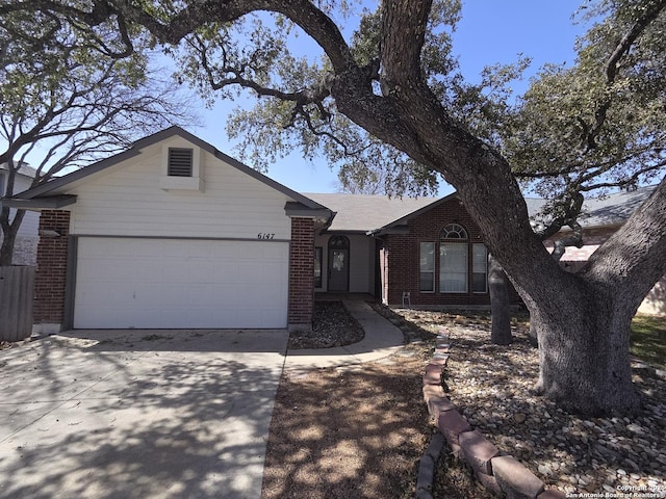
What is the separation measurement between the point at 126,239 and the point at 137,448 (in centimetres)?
599

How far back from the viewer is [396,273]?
1255 centimetres

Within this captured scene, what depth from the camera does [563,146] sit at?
7.54 meters

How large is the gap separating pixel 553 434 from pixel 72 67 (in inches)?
520

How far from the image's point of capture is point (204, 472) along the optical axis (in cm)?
301

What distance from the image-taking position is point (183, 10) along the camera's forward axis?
232 inches

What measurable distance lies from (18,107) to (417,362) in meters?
10.3

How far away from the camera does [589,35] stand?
7641mm

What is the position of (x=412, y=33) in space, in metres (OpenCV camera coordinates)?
(0.82, -2.23, 3.69)

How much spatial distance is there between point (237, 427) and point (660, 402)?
453 cm

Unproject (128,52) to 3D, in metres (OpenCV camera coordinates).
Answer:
(-4.14, -3.99, 7.22)

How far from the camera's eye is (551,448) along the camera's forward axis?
3004 mm

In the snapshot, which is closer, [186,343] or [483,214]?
[483,214]

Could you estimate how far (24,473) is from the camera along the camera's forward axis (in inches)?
117

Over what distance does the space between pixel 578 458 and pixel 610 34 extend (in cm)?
830

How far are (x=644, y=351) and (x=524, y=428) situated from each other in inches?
225

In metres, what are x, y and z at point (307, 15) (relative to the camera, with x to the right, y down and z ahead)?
(-0.34, -3.16, 4.80)

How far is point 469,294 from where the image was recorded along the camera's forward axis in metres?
12.9

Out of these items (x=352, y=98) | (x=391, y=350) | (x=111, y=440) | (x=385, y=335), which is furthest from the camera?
(x=385, y=335)

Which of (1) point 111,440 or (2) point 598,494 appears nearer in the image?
(2) point 598,494

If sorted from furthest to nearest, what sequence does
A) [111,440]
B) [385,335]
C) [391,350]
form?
[385,335]
[391,350]
[111,440]

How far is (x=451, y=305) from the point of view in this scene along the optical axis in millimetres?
12711

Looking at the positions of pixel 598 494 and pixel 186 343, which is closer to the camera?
pixel 598 494
